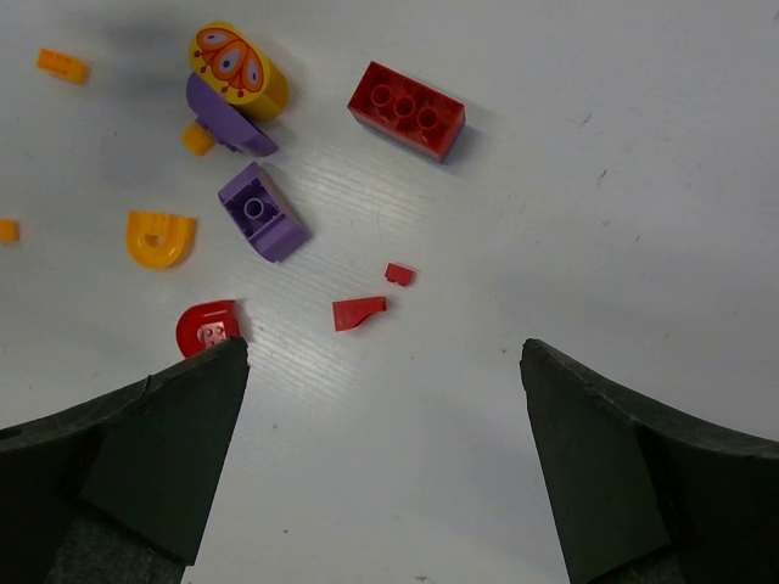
Operator: How far is the orange lego seen at (63, 66) in front of your fingers, counting only the gripper's forward direction?
[a] 27.0 centimeters
[b] 6.3 centimeters
[c] 10.3 centimeters
[d] 16.7 centimeters
Robot: [a] 27.0 centimeters
Operator: In the left-right direction, how far is the orange lego seen at (63, 66) from the fingers?
[a] 24.7 centimeters left
[b] 24.7 centimeters right
Robot: [a] 24.7 centimeters left
